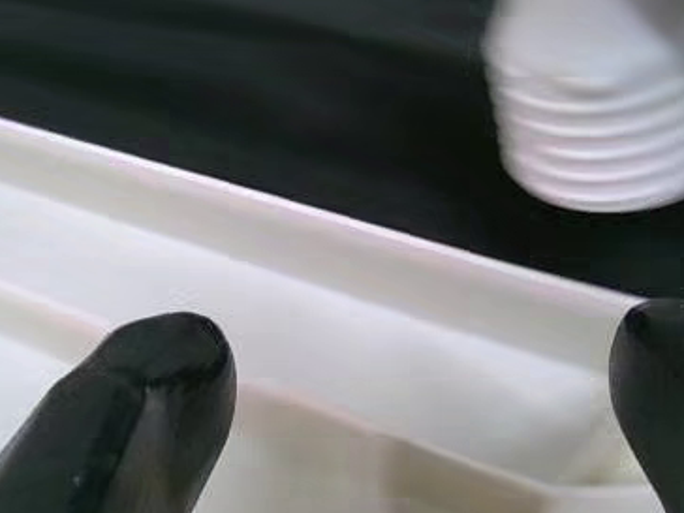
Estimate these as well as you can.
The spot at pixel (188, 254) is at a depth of 0.192 m.
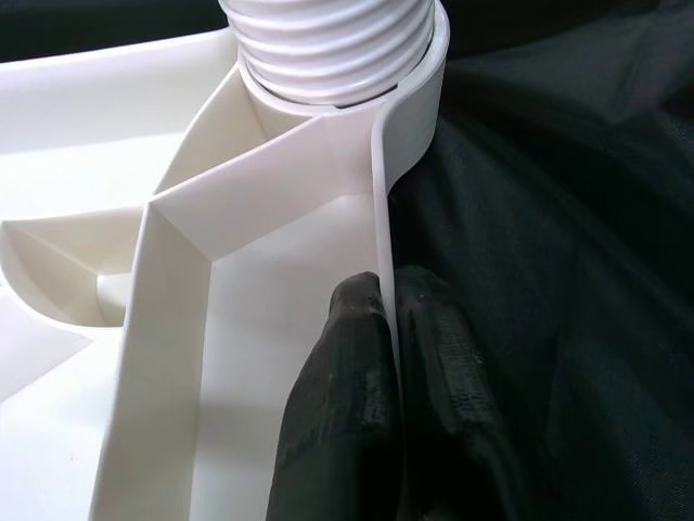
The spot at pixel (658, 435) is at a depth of 0.094 m.
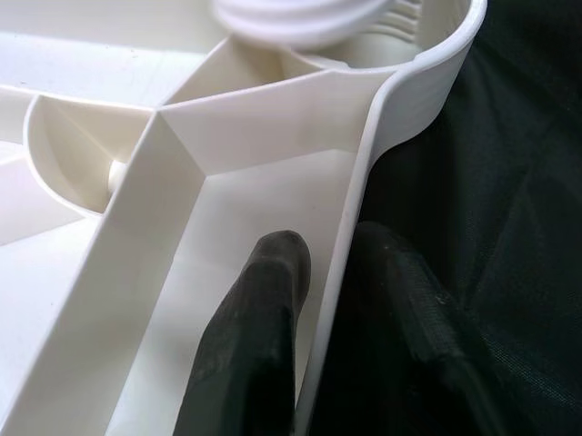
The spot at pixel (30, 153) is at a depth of 0.121 m.
